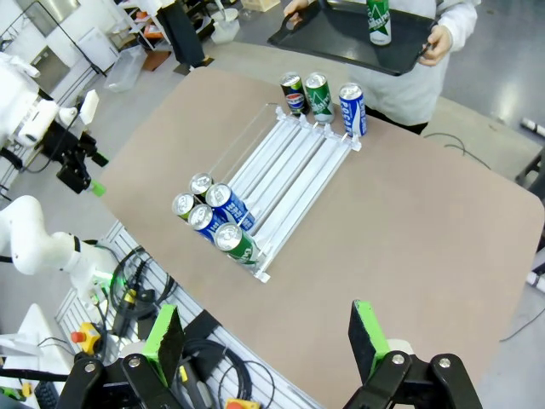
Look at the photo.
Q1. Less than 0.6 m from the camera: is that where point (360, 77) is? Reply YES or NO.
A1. NO.

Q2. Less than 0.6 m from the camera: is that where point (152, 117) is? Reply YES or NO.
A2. NO.

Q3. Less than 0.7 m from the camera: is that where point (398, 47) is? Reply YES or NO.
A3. YES.

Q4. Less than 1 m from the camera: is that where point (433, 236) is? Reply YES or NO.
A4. YES.

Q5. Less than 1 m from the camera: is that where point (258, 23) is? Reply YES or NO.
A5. NO.

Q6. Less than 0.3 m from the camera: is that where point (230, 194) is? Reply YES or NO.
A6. NO.

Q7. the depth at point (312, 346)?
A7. 0.546 m.

